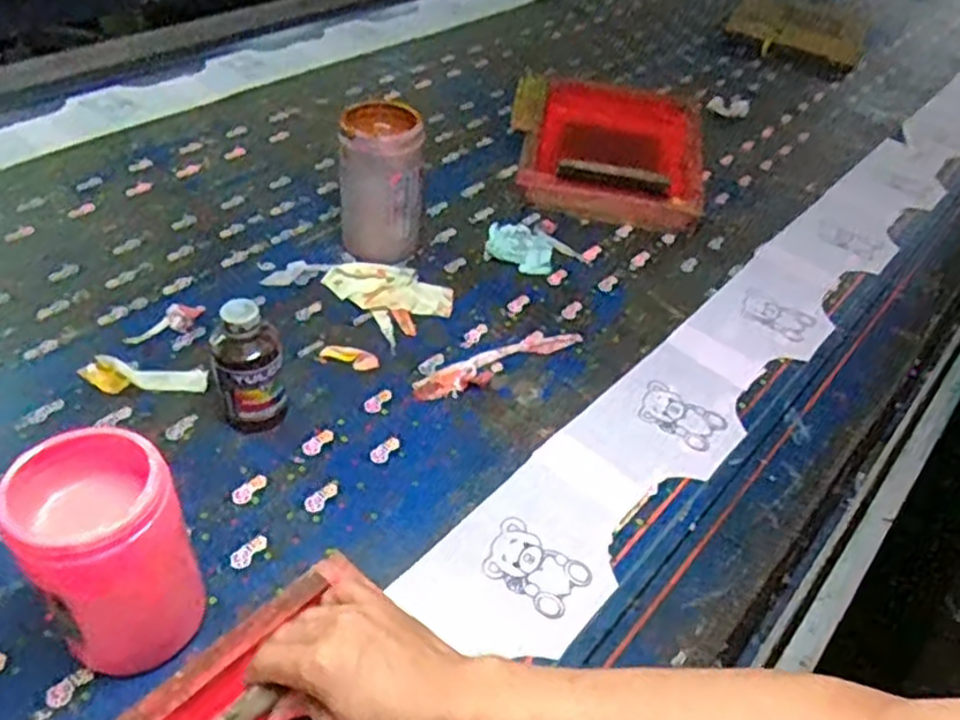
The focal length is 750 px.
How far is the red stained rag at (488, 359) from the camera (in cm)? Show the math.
Endpoints: (415, 398), (578, 333)
Real size ≈ 18.9 cm
Apparent size = √((578 − 415)² + (398 − 333)²) = 175 px
Depth = focal length × real size / apparent size = 750 × 18.9 / 175 = 81.0 cm
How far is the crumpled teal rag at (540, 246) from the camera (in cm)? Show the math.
Endpoints: (489, 227), (583, 262)
Real size ≈ 12.7 cm
Apparent size = √((583 − 489)² + (262 − 227)²) = 100 px
Depth = focal length × real size / apparent size = 750 × 12.7 / 100 = 95.2 cm
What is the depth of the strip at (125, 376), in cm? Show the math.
Endpoints: (77, 371), (206, 390)
Real size ≈ 12.9 cm
Apparent size = √((206 − 77)² + (390 − 371)²) = 130 px
Depth = focal length × real size / apparent size = 750 × 12.9 / 130 = 74.4 cm
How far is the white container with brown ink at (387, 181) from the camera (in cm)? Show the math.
Endpoints: (383, 100), (383, 263)
Real size ≈ 19.3 cm
Apparent size = 263 − 100 = 163 px
Depth = focal length × real size / apparent size = 750 × 19.3 / 163 = 88.8 cm
